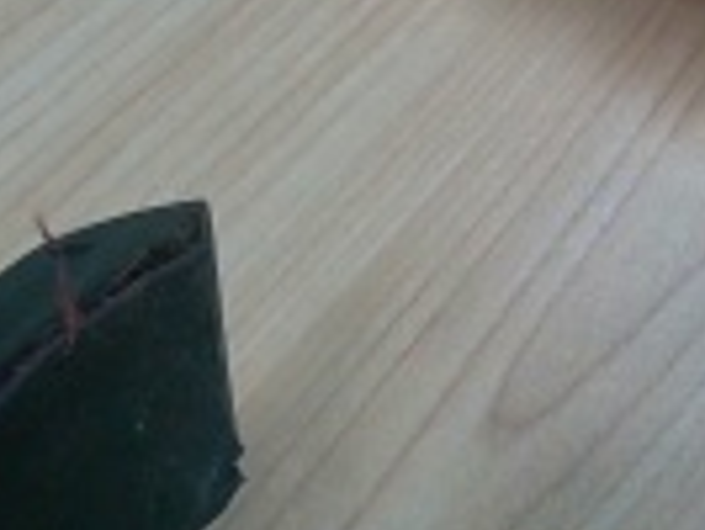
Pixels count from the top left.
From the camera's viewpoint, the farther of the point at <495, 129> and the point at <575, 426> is the point at <495, 129>.
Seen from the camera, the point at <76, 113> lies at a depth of 18.0 centimetres.
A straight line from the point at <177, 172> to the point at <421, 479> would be 6.1 centimetres long.
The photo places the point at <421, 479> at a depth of 12.7 centimetres.
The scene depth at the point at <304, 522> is 12.9 centimetres.
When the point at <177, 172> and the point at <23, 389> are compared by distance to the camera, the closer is the point at <23, 389>.
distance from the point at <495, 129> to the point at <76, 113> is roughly 6.3 centimetres
